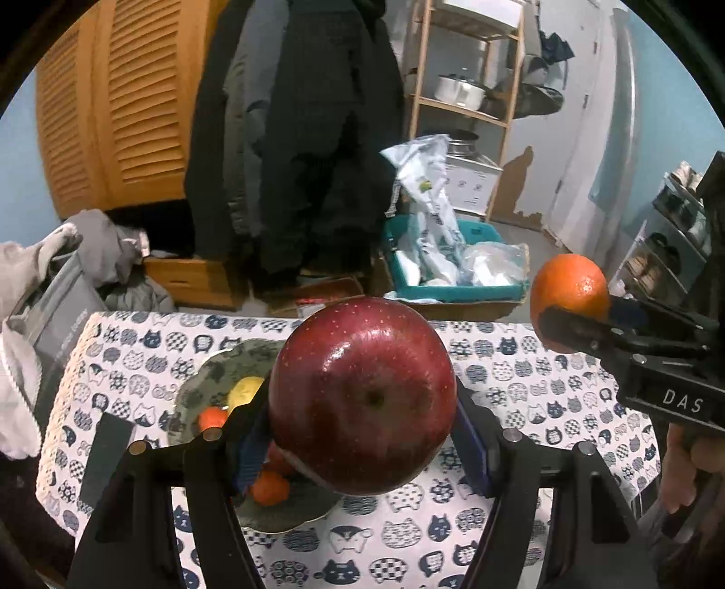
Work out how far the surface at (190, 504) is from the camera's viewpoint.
45 millimeters from the camera.
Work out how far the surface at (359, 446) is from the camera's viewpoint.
72 millimeters from the camera.
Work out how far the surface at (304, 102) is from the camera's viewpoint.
398 millimeters from the camera.
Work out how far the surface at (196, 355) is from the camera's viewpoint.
370 millimeters from the camera.
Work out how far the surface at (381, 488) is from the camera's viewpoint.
76 millimeters from the camera.
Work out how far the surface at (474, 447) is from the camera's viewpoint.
74 millimeters from the camera.
